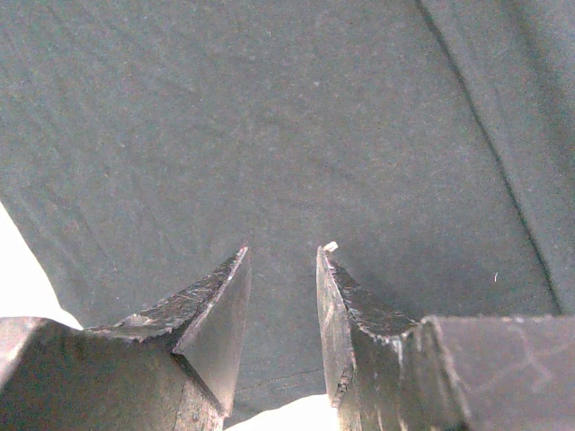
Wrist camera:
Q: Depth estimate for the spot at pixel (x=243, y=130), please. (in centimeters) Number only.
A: 20.5
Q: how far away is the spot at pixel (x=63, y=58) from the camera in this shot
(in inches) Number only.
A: 8.3
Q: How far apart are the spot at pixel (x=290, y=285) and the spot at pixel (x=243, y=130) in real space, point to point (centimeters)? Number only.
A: 9.7
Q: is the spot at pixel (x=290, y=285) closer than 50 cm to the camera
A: Yep.
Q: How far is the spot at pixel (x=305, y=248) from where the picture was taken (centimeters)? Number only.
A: 21.4
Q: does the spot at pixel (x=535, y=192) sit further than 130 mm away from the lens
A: Yep.
